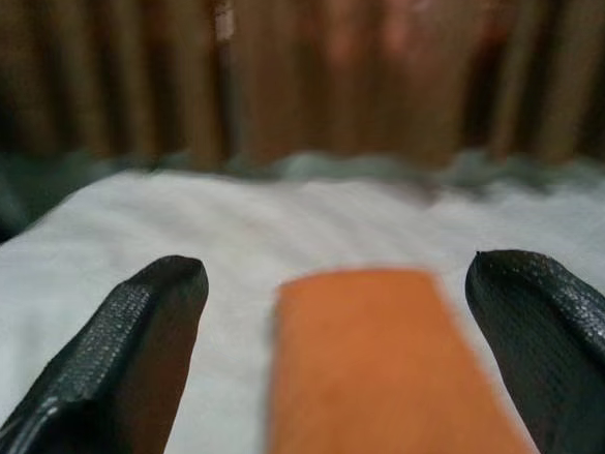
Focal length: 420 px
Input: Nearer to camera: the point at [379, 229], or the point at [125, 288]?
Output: point at [125, 288]
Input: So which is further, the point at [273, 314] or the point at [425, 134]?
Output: point at [425, 134]
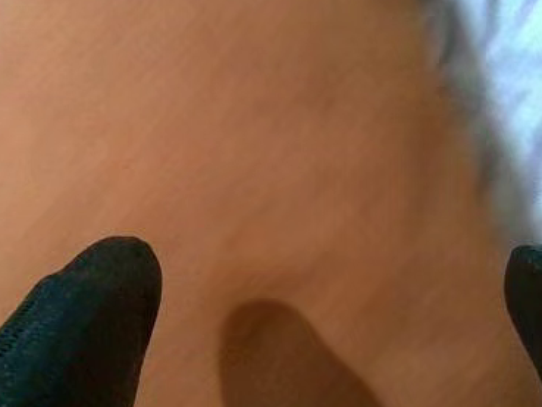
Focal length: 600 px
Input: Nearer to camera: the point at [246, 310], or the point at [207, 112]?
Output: point at [246, 310]
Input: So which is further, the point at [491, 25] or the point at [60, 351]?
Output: point at [491, 25]
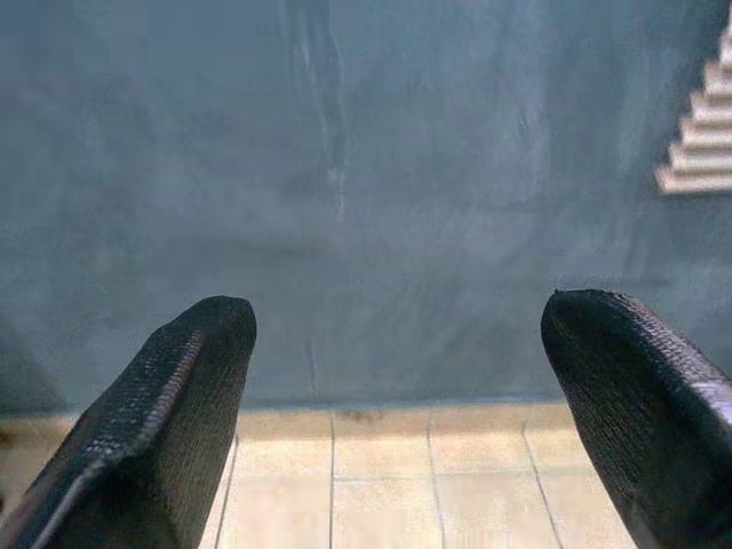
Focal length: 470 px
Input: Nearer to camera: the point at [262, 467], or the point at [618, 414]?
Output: point at [618, 414]
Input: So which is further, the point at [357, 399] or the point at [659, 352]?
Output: point at [357, 399]
